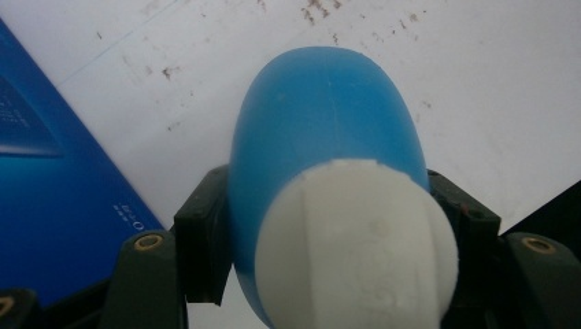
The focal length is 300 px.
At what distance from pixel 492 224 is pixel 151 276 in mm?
77

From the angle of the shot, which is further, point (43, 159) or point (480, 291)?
point (43, 159)

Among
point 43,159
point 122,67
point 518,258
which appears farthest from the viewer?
point 122,67

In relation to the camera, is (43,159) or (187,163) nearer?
(43,159)

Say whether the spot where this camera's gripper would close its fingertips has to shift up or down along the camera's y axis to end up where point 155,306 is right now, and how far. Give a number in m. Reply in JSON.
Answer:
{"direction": "down", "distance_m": 0.017}

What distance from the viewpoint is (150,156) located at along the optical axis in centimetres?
23.1

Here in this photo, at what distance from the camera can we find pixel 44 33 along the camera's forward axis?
0.735 feet

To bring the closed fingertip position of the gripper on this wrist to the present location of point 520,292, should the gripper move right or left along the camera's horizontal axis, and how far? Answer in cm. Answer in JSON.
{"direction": "right", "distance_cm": 3.5}

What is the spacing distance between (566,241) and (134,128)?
36.0cm

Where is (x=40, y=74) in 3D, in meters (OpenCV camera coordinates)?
(-0.185, -0.067, 0.218)

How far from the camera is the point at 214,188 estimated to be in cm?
8.7

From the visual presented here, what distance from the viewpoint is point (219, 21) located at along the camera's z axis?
0.227 metres

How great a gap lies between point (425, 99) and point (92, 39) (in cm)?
26.1

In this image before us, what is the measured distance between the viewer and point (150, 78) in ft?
0.747

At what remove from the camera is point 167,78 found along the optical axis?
0.748 feet

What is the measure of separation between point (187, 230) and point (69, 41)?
0.778 feet

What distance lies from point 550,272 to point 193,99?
0.737 feet

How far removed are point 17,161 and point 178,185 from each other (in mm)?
100

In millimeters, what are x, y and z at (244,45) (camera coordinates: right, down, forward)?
(-36, -92, 228)

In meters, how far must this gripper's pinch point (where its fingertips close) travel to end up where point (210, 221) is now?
0.050

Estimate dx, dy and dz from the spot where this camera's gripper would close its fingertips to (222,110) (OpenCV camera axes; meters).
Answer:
(-0.062, -0.050, 0.117)

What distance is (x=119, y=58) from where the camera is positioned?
0.226 m

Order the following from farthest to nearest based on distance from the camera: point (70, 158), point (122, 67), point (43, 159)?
point (122, 67)
point (70, 158)
point (43, 159)

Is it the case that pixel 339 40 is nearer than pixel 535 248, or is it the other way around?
pixel 535 248

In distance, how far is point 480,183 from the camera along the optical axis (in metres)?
0.238

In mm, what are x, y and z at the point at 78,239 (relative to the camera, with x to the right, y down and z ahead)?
(-110, 39, 153)

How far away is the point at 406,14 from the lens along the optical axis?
230mm
